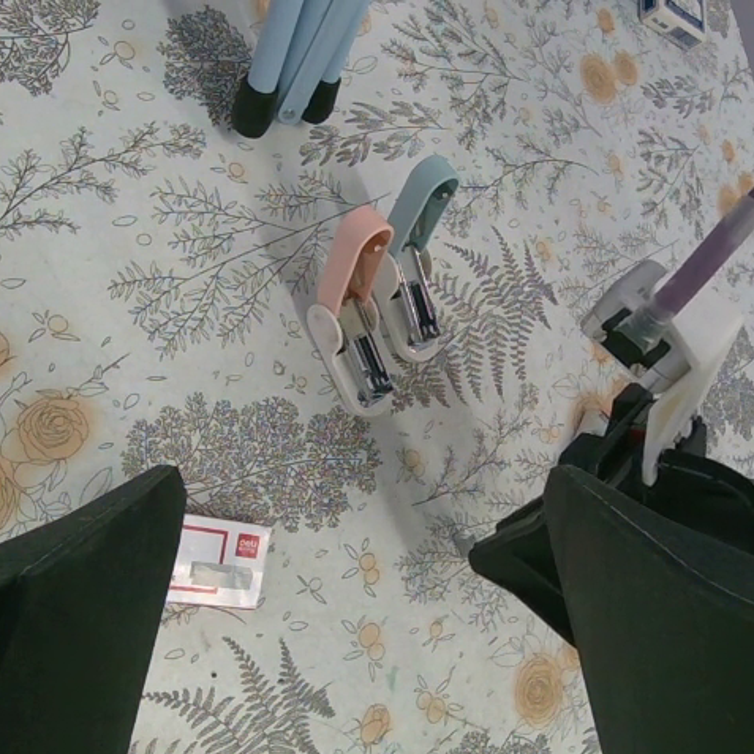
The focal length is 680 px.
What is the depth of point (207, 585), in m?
0.290
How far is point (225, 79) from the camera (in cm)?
34.2
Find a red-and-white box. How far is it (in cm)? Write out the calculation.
Position in the image: (223, 546)
Edges: (212, 604), (226, 520)
Size in the image = √((226 - 212)² + (604 - 520)²) = 85 px
Physical size ≈ 3.6 cm
Distance = focal length × physical size / size in the image = 680 × 3.6 / 85 = 28.8 cm
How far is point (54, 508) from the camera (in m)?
0.276
